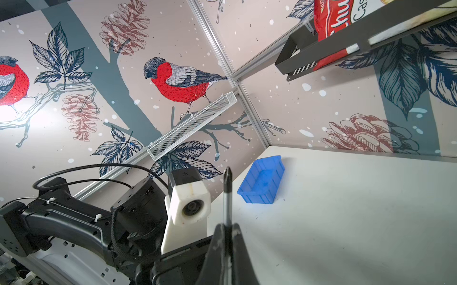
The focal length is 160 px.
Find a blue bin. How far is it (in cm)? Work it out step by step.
Pixel: (265, 166)
Edge pixels: (253, 203), (269, 157)
Span in pixels = √((269 - 253)² + (203 - 157)²) = 49 px
Real span ≈ 20.3 cm
Depth = focal length · real span / span in pixels = 160 · 20.3 / 49 = 66.3 cm
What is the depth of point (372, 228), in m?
0.345
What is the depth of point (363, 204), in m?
0.395
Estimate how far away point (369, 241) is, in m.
0.329
